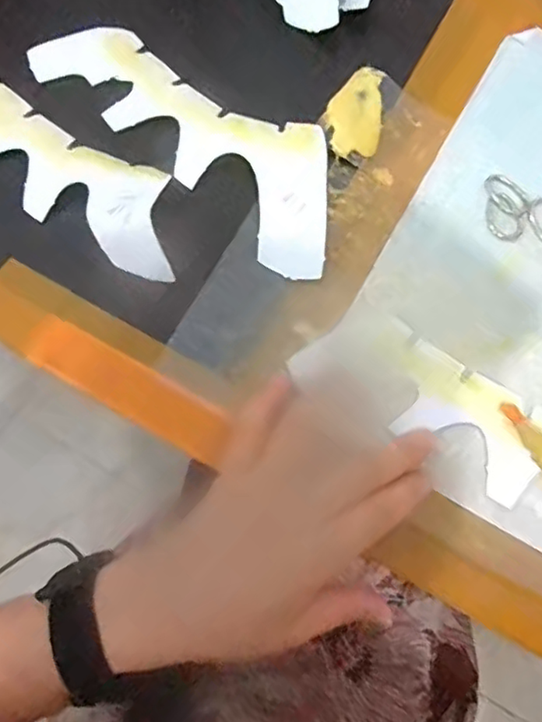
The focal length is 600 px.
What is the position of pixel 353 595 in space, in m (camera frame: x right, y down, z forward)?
(0.040, 0.114, 0.289)

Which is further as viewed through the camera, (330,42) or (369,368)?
(330,42)

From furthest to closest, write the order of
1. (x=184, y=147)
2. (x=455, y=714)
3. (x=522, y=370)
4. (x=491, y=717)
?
(x=491, y=717) > (x=455, y=714) > (x=184, y=147) > (x=522, y=370)

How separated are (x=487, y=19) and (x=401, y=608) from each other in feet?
1.375

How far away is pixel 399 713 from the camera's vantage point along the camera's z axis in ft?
1.393

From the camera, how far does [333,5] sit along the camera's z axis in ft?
1.147

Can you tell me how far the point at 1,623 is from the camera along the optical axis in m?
0.286

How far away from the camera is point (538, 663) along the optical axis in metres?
1.043

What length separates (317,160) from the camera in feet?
1.110

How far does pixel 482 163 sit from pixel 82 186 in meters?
0.230

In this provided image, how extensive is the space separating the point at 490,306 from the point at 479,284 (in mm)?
14

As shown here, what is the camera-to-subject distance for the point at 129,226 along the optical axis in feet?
1.033

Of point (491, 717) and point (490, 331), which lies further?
point (491, 717)

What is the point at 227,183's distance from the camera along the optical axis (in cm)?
34.6

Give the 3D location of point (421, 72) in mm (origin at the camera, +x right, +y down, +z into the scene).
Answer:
(90, -173, 356)

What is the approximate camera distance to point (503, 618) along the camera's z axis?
0.308 m

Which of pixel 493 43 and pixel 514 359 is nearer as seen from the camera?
pixel 514 359

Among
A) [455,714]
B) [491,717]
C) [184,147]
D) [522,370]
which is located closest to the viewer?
[522,370]

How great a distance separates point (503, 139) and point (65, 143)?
0.846 feet

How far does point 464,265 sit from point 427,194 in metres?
0.047

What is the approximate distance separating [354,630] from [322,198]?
1.094 feet

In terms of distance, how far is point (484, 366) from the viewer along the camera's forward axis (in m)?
0.317

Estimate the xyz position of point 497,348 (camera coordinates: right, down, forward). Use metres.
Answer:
(0.121, -0.007, 0.319)
